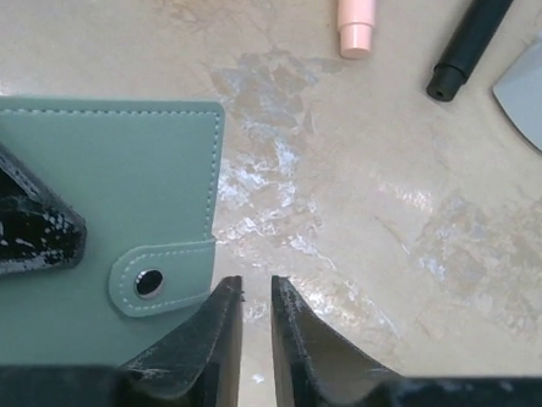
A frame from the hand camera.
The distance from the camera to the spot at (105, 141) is 12.3 cm.
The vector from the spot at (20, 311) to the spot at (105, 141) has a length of 5.0 cm.
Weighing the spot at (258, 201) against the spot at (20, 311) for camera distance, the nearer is the spot at (20, 311).
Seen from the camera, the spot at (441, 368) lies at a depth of 41.2 cm.
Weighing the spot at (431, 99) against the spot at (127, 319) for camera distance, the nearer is the spot at (127, 319).
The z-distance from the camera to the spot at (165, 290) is 14.8 cm.
